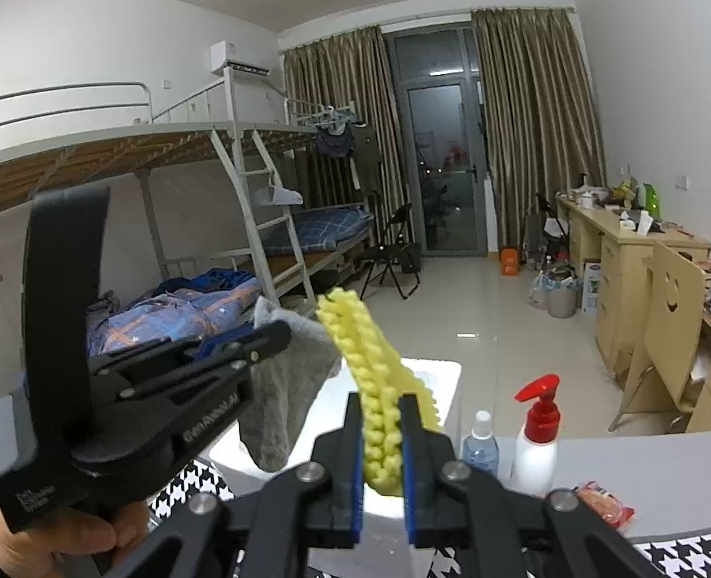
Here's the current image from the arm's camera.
**what is distance of point [297, 297] to the camera
(in m)**
2.62 m

**Say the depth of point [132, 231]. (in m)**
2.14 m

**How far do you reckon point [525, 112] is from point [295, 184]? (in m)**
2.64 m

**Roughly how far is point [238, 547] from point [160, 78] in the actual scene? (in m)**
3.22 m

**Need the closer of point [160, 78] and point [238, 547] to the camera.**
point [238, 547]

**what depth is point [280, 127] at
(in m)**
2.26 m

**how far is point [132, 231] from point [280, 127] in real life
(in m)**
1.28 m

